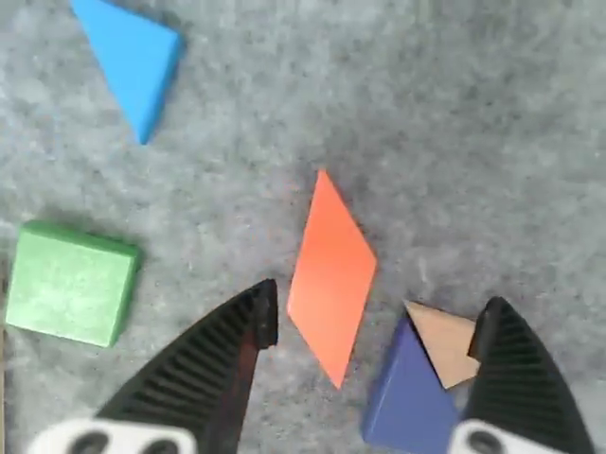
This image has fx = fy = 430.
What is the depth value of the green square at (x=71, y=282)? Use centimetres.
Looks like 14.1 cm.

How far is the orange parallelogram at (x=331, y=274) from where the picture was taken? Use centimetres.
It's roughly 14.3 cm from the lens.

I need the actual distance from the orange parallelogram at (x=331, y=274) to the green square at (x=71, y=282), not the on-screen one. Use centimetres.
Close to 8.6 cm.

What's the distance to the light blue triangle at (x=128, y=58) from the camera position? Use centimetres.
Around 12.9 cm.

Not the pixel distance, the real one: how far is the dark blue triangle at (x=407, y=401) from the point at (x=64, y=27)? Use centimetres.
I get 17.1 cm.

